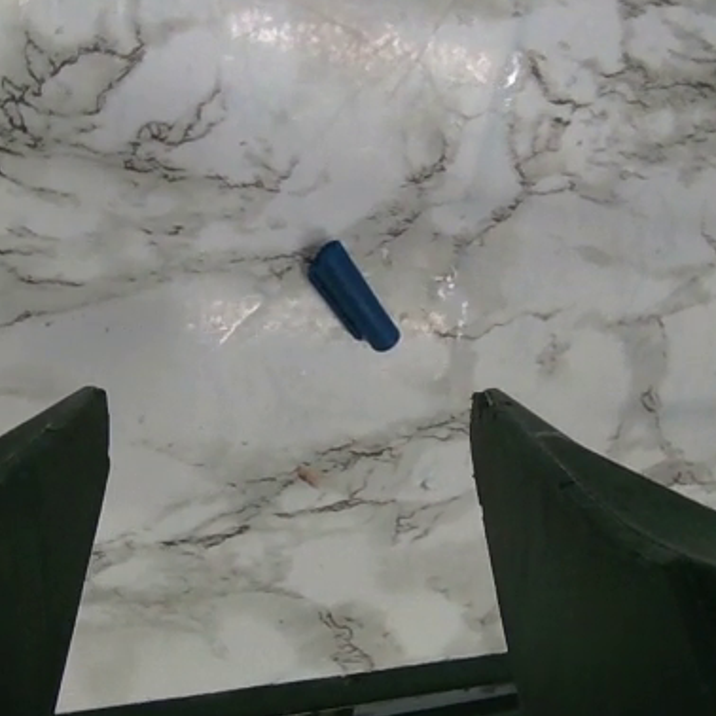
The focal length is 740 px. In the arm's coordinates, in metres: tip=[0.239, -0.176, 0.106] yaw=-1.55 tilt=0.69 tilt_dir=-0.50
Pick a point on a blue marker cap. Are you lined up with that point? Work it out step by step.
Blue marker cap: at (338, 277)
Spot straight below the gripper: (190, 292)
Gap right in the image ≈ 0.045 m
Gap up in the image ≈ 0.003 m
Image right, in the arm's axes = (cos(yaw), sin(yaw)) = (cos(-1.55), sin(-1.55)) = (0.021, -1.000)
Image up, in the arm's axes = (-sin(yaw), cos(yaw)) = (1.000, 0.021)
Move = gap right · image right + gap up · image up = 0.045 · (0.021, -1.000) + 0.003 · (1.000, 0.021) = (0.004, -0.045) m
Target = tip + move = (0.239, -0.176) + (0.004, -0.045) = (0.243, -0.221) m
Length of the move = √(0.004² + (-0.045)²) = 0.045 m
Lined up (within 0.02 m)? 0.045 ≥ 0.02, so no
